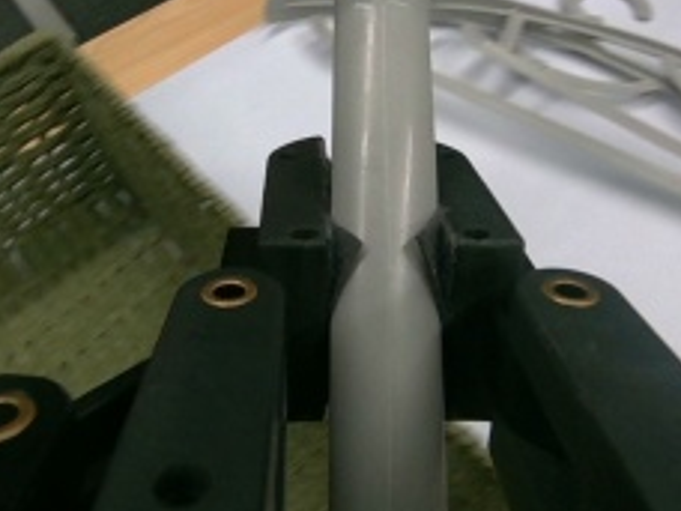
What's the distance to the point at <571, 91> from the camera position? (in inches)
17.3 inches

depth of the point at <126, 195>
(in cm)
38.6 centimeters

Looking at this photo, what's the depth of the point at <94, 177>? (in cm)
37.9 centimeters

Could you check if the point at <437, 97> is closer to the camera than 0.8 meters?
Yes

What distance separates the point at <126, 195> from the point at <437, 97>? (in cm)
21.7 centimeters

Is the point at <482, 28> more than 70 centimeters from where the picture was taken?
No

